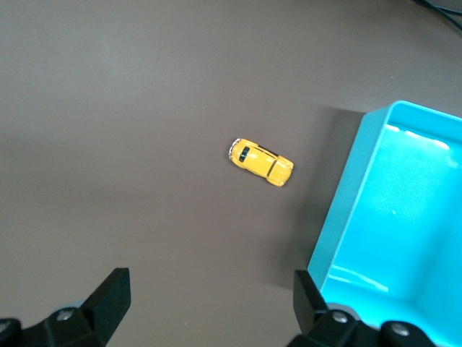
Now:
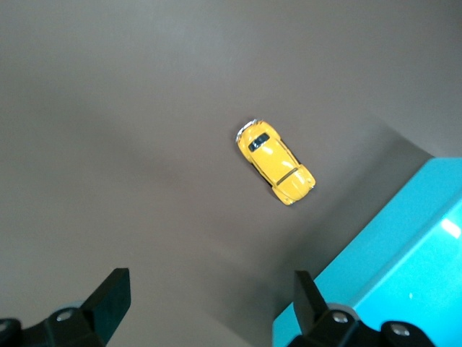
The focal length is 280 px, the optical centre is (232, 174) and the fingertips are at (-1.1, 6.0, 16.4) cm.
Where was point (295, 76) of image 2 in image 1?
[249, 100]
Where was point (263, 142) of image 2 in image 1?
[247, 151]
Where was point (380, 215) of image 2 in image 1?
[347, 165]
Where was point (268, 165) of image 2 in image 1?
[257, 166]
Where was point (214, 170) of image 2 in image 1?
[223, 183]
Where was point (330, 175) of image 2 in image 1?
[301, 154]
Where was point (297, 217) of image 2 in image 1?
[292, 190]
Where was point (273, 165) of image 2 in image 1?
[260, 164]
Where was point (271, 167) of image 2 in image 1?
[259, 166]
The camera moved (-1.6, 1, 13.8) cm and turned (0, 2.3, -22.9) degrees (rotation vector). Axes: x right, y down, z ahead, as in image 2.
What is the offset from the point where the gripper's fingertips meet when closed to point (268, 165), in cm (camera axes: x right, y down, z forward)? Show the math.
Match in image 1: (257, 166)
Lens distortion: small
Without the rotation = (257, 166) rotated by (0, -2.3, 22.9) degrees = (247, 174)
Parallax in x = 247 - 268 = -21 px
Pixels from centre = 247 - 232 = 15 px
Depth = (focal length × move right - pixels from centre × move ahead) / parallax = (280 × (-1.6) - 15 × 13.8) / (-21) = (-448 - 207) / (-21) = -655 / (-21) = 31.2 cm
Right of the camera = (x - centre x) × depth / focal length = (268 - 232) × 31.2 / 280 = 4.0 cm
Down from the camera = (y - centre y) × depth / focal length = (165 - 174) × 31.2 / 280 = -1.0 cm
Offset = (right, down, depth) - fingertips = (4.0, -1.0, 31.2) - (-1.1, 6.0, 16.4) = (5.1, -7.0, 14.8) cm
Between the fingers? no
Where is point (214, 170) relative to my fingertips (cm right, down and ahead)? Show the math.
Match in image 1: (223, 183)
Lens distortion: small
Without the rotation = (223, 183) rotated by (0, -2.3, 22.9) degrees = (209, 177)
Parallax in y = 177 - 170 = 7 px, too small to triangulate
Depth by eye ≈ 34.8 cm
Right of the camera = (x - centre x) × depth / focal length = (214 - 232) × 34.8 / 280 = -2.2 cm
Down from the camera = (y - centre y) × depth / focal length = (170 - 174) × 34.8 / 280 = -0.5 cm
Offset = (right, down, depth) - fingertips = (-2.2, -0.5, 34.8) - (-1.1, 6.0, 16.4) = (-1.1, -6.5, 18.4) cm
Between the fingers? no
